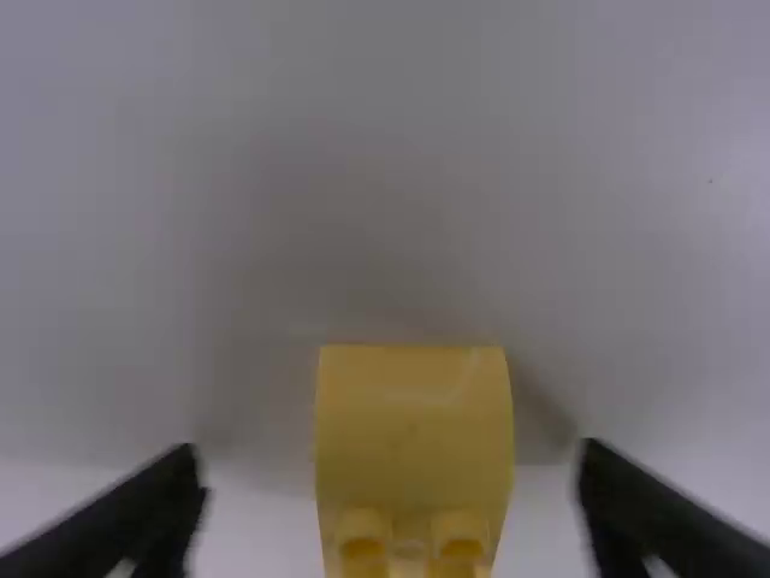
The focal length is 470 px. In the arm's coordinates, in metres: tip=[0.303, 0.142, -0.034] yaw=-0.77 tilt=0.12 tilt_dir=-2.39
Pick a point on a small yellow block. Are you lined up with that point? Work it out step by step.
Small yellow block: at (415, 426)
Spot straight below the gripper: (389, 467)
Error right in the picture ~ 0.005 m
Error up in the picture ~ 0.021 m
Picture right, in the arm's axes = (cos(yaw), sin(yaw)) = (cos(-0.77), sin(-0.77)) = (0.718, -0.696)
Picture up, in the arm's axes = (-sin(yaw), cos(yaw)) = (0.696, 0.718)
Move = error right * picture right + error up * picture up = 0.005 * (0.718, -0.696) + 0.021 * (0.696, 0.718) = (0.018, 0.012) m
Goal = tip + move = (0.303, 0.142) + (0.018, 0.012) = (0.321, 0.154) m
Length of the move = sqrt(0.018**2 + 0.012**2) = 0.022 m
Lined up (within 0.02 m)? 0.022 >= 0.02, so no
